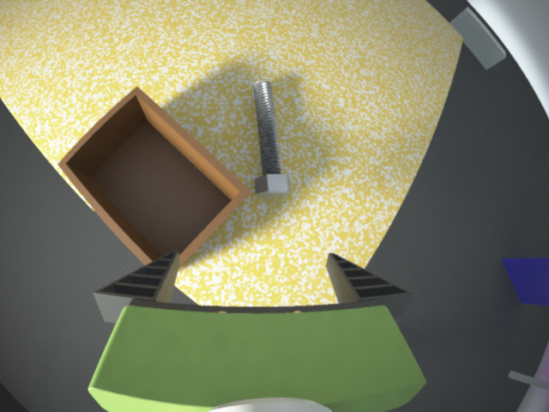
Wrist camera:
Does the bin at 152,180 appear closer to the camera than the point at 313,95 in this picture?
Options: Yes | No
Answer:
Yes
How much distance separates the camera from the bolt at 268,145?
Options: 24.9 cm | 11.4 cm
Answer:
24.9 cm
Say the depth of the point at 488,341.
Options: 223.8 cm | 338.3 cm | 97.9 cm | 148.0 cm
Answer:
148.0 cm
